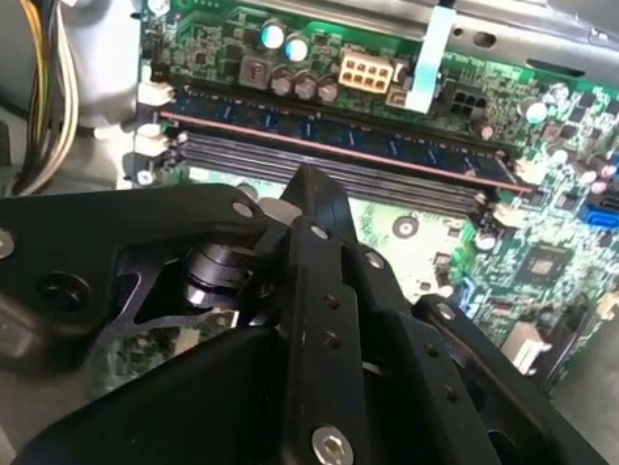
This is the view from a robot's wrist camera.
**Question:** Tell me the distance from the camera to the surface at (x=483, y=37). Use metres. Roughly is fine.
**Answer:** 0.20 meters

**Question:** Tell me the distance from the camera to the surface at (x=569, y=342). Use metres. Roughly is fine.
**Answer:** 0.27 meters

**Question:** Tell me the distance from the camera to the surface at (x=445, y=125). Use metres. Roughly is fine.
**Answer:** 0.21 meters

**Question:** Tell me the distance from the camera to the surface at (x=483, y=132). Use metres. Roughly is fine.
**Answer:** 0.20 meters

**Question:** Tell me the distance from the camera to the surface at (x=399, y=326). Use metres. Roughly is fine.
**Answer:** 0.10 meters

**Question:** Tell me the distance from the camera to the surface at (x=308, y=197). Use metres. Roughly is fine.
**Answer:** 0.14 meters

**Question:** how far the surface at (x=343, y=105) from the surface at (x=483, y=37)
Use metres. Roughly is fine.
**Answer:** 0.06 meters

